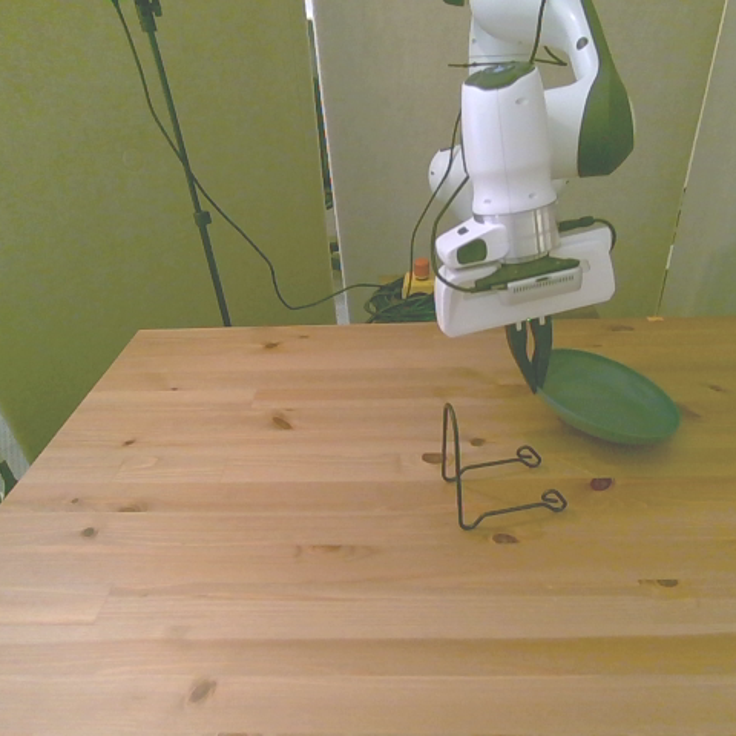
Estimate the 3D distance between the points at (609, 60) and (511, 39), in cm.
16.5
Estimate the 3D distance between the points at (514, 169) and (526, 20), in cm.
27.1
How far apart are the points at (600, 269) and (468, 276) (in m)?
0.15
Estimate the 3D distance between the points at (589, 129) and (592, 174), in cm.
5.3
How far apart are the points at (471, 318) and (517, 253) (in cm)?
8.7
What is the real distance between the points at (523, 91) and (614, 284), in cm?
23.1
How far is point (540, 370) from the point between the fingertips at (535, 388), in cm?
3.1
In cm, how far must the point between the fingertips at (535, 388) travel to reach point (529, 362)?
4.4
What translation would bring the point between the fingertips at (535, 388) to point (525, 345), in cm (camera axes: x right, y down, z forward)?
-2.0, -5.0, -3.7
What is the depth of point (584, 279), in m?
0.66
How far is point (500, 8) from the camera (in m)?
0.72
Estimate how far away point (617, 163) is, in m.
0.64
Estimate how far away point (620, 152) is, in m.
0.63
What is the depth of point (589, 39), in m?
0.66
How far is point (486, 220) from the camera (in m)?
0.61
